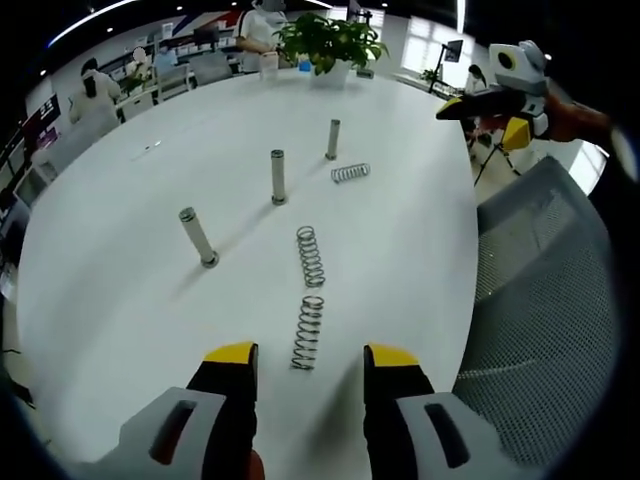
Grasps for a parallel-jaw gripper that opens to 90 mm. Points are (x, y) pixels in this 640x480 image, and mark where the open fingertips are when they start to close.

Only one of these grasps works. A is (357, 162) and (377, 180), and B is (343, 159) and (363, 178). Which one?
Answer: A

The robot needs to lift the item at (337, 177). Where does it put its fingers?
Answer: [[350, 163], [371, 182]]

